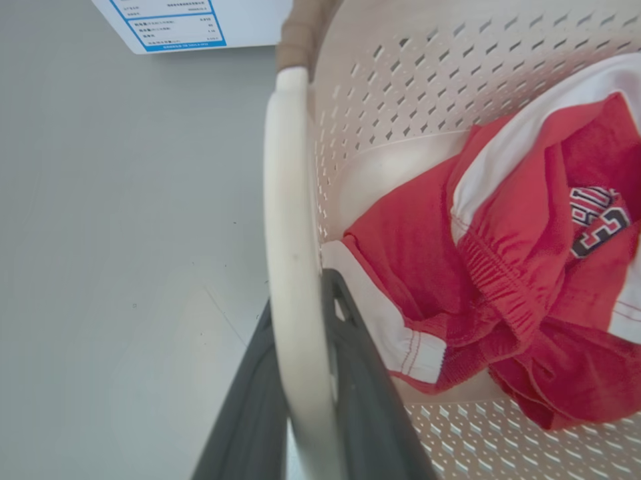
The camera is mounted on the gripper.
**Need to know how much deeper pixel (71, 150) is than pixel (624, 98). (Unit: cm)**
8 cm

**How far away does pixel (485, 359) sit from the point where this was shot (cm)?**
16 cm

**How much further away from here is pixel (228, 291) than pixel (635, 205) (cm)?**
7 cm

